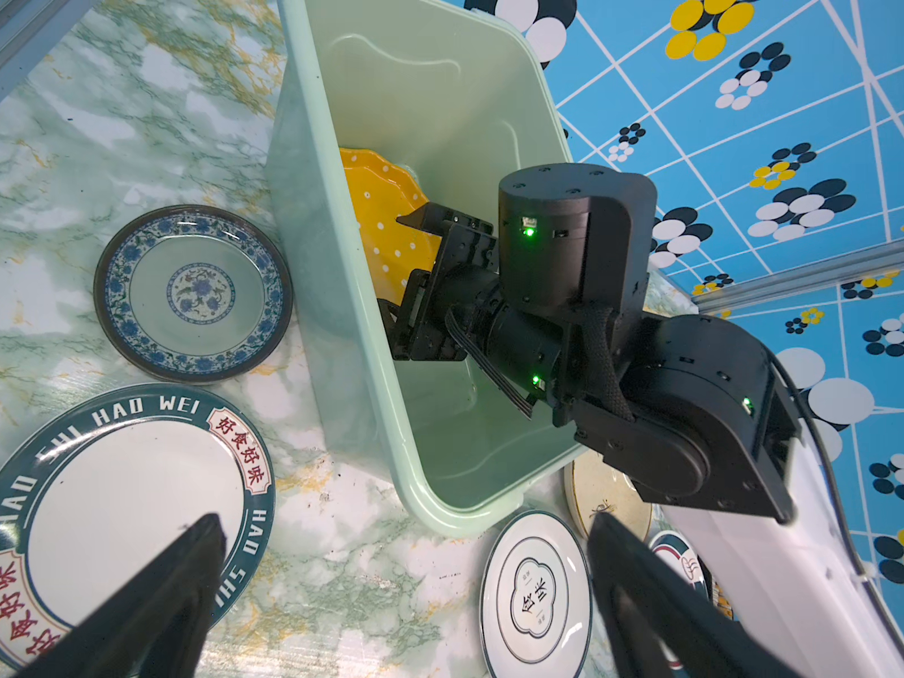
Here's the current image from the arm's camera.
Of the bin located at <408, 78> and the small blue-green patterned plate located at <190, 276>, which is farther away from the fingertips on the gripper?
bin
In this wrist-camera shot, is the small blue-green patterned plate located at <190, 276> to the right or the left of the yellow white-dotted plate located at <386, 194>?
left
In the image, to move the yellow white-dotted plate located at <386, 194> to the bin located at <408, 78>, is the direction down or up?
up
